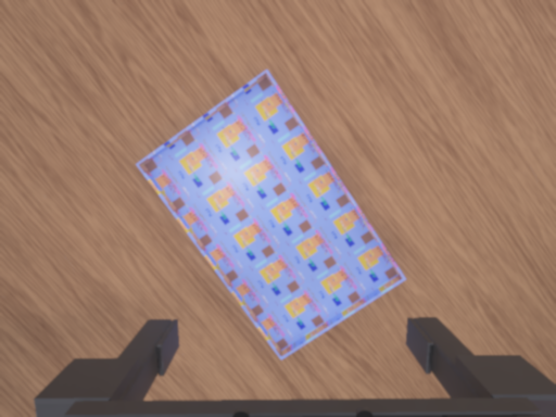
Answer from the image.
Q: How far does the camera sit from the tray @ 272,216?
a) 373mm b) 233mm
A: a) 373mm
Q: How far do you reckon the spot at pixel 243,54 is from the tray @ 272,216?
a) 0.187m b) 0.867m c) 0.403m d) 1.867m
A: a) 0.187m
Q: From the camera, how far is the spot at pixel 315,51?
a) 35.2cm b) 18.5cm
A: a) 35.2cm
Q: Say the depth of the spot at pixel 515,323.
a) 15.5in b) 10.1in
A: a) 15.5in
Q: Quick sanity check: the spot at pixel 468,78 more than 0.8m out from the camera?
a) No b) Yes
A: a) No
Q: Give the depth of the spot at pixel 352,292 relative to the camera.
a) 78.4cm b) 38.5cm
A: b) 38.5cm
